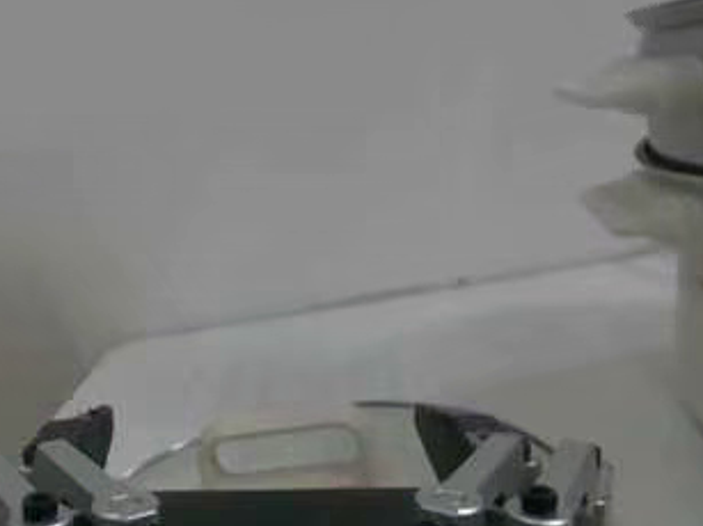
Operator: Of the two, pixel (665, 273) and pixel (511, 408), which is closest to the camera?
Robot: pixel (511, 408)
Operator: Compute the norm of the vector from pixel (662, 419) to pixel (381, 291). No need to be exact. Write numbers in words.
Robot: thirty-three centimetres
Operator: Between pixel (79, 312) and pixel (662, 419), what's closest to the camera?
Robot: pixel (662, 419)
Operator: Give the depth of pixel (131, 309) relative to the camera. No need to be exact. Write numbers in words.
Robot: seventy-four centimetres
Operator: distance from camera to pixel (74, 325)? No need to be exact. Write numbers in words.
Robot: seventy-five centimetres
